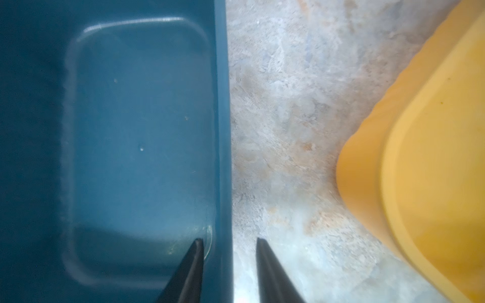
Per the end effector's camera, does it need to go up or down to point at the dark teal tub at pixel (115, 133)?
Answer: up
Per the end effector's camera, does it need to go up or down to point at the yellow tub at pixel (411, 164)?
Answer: up
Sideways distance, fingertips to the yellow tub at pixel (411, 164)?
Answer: 0.146 meters to the right
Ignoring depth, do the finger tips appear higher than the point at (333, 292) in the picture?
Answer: yes
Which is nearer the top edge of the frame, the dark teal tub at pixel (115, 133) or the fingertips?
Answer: the dark teal tub at pixel (115, 133)
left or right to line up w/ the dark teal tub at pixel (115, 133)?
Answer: left
